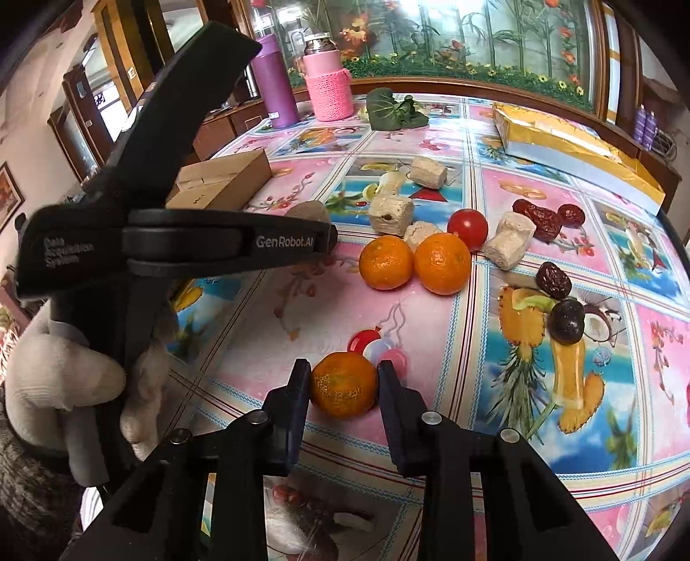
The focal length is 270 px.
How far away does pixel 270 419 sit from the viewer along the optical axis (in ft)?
0.25

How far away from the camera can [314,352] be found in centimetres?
14.4

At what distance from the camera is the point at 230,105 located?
3.957ft

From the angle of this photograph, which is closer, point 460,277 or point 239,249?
point 239,249

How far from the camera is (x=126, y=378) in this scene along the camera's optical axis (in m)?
0.08

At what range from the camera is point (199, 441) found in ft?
0.22

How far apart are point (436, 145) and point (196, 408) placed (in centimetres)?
36.6

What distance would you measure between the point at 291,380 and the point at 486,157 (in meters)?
0.32

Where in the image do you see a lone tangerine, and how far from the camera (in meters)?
(344, 389), 0.104 meters

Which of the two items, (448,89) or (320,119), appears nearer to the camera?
(320,119)

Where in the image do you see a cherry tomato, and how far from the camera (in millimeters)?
(468, 222), 152 millimeters

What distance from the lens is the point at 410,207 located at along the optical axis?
176 millimetres

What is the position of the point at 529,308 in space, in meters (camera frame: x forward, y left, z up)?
(0.133, -0.116, -0.007)

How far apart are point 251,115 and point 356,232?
1494mm

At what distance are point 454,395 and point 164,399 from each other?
0.17 meters

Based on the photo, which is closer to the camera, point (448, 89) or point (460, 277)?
point (460, 277)

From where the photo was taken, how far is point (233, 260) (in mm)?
73

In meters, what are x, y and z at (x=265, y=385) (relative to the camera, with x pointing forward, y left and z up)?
(0.136, 0.042, -0.048)

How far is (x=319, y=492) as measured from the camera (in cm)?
9.6
